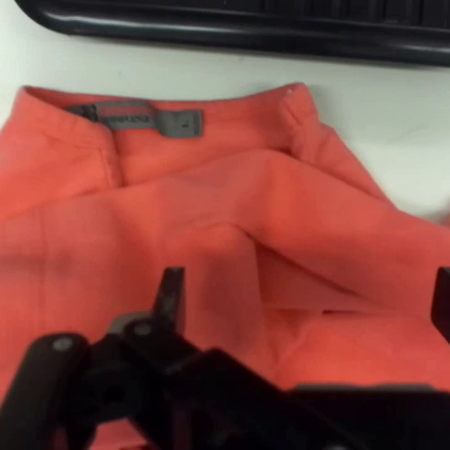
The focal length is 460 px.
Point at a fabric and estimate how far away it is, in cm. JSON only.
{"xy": [95, 205], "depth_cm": 18.9}
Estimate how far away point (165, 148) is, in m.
0.216
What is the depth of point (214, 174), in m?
0.196
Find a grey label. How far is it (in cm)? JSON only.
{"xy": [131, 114], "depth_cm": 21.4}
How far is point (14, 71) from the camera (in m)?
0.226
